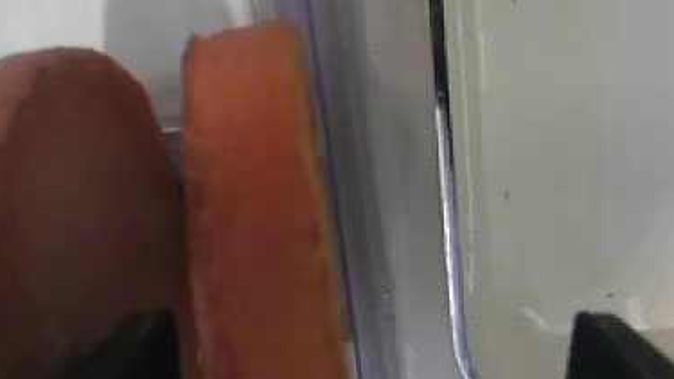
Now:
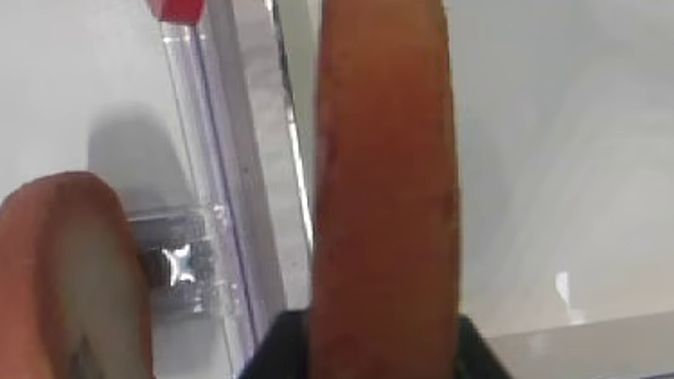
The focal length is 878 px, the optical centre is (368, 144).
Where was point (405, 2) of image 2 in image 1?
moved
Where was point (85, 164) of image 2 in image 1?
[97, 36]
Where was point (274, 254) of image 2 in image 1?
[378, 191]
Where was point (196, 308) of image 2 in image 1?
hidden
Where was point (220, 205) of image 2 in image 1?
hidden
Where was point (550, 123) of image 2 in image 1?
out of view
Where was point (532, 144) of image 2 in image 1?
out of view
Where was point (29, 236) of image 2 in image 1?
out of view
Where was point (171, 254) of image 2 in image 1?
hidden
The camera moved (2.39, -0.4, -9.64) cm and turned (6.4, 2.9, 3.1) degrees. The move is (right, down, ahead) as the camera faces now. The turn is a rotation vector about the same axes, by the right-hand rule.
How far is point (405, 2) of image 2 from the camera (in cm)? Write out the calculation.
Same point in image 1: it moved, so can't triangulate
Estimated depth ≈ 9.9 cm
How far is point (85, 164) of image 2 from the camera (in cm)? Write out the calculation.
Same point in image 1: (97, 36)
Lens distortion: small
With the camera's turn undone = (97, 36) rotated by (-6.4, -2.9, -3.1) degrees = (47, 150)
Disparity in x = 47 - 85 = -38 px
Pixels from centre = 47 - 368 = -321 px
Depth = (focal length × move right - pixels from centre × move ahead) / disparity = (878 × 2.39 - (-321) × (-9.64)) / (-38) = (2098.42 - 3094.44) / (-38) = -996.02 / (-38) = 26.2 cm
